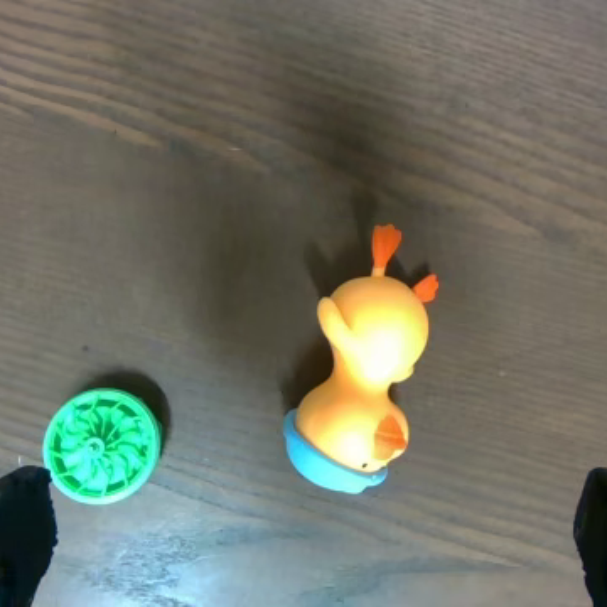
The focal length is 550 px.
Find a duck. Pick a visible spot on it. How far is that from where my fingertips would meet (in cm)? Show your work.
Where the fingertips would meet: pixel (302, 498), depth ≈ 9.5 cm
Duck: pixel (346, 427), depth ≈ 23.9 cm
Ahead = object depth - fingertip depth = 23.9 - 9.5 = 14.4 cm
Right of the fingertips ≈ 1.8 cm
Down from the fingertips ≈ 2.0 cm
Distance = sqrt(ahead^2 + right^2 + down^2) = sqrt(14.4^2 + 1.8^2 + 2.0^2) = 14.6 cm
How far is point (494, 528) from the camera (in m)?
0.287
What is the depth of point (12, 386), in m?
0.272
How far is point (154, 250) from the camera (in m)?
0.292
